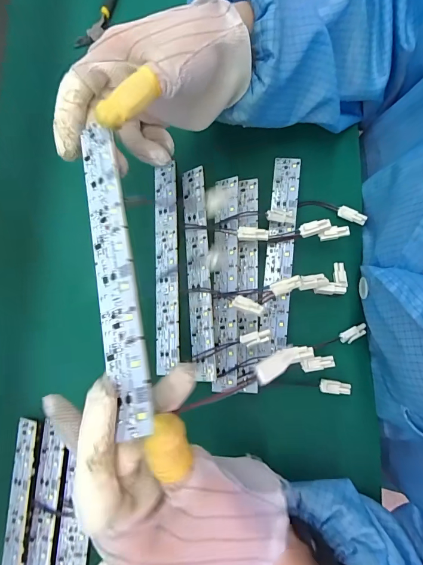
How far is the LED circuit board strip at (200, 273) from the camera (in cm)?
29.7
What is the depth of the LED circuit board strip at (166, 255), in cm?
29.8
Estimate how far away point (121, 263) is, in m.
0.18
